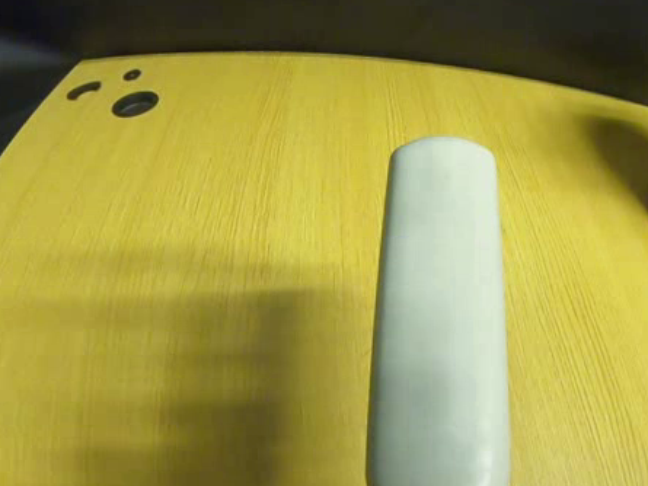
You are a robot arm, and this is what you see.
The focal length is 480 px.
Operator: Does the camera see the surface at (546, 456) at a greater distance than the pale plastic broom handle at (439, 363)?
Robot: Yes.
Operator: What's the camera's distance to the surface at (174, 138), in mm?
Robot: Around 425mm.
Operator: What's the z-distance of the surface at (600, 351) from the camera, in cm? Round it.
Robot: The camera is 29cm from the surface at (600, 351).
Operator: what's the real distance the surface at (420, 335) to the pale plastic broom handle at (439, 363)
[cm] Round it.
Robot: Somewhere around 1cm.
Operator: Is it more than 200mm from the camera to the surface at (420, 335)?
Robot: No.
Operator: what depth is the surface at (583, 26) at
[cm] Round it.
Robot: Somewhere near 45cm.
